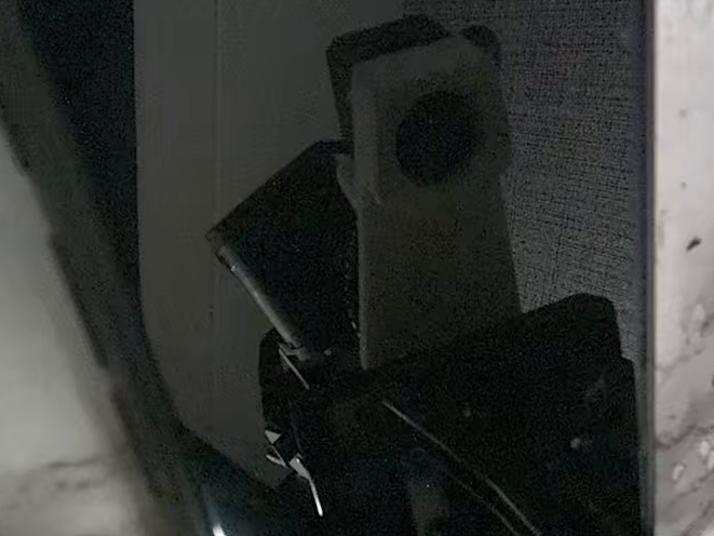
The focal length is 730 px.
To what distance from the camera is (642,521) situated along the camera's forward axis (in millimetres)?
120

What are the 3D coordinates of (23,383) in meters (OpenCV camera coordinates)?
(-0.031, 0.011, 0.070)

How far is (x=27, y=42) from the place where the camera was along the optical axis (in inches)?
2.63

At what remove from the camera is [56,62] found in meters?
0.068

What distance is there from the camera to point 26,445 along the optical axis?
71mm

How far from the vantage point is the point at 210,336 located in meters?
0.080

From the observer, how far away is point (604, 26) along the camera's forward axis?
0.103 m

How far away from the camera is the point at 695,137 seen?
12.2 centimetres

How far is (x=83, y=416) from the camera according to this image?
2.89 inches

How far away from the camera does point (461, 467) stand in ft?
0.319

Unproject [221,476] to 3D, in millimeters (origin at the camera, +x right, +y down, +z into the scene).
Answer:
(-15, 23, 82)

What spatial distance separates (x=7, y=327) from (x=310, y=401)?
34 mm

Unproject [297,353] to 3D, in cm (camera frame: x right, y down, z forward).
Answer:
(-0.6, 1.0, 8.5)
